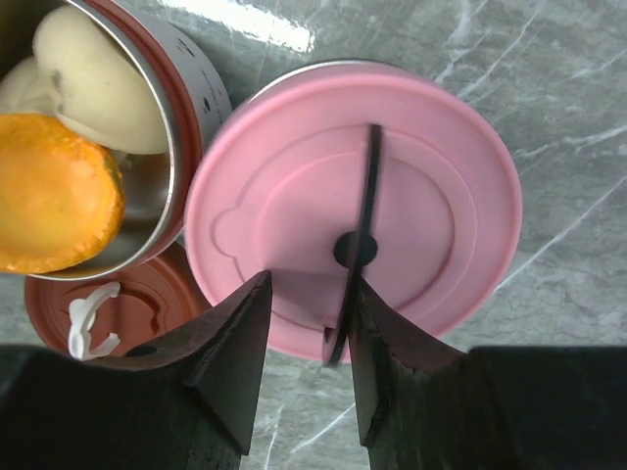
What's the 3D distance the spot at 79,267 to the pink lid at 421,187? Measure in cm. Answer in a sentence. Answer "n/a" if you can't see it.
The spot at 79,267 and the pink lid at 421,187 are 14.4 centimetres apart.
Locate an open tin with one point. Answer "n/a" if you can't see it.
191,93
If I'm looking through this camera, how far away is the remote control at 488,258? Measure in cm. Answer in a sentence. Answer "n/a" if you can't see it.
n/a
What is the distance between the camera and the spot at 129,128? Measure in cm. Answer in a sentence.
In camera coordinates, the spot at 129,128 has a depth of 13.6 centimetres.
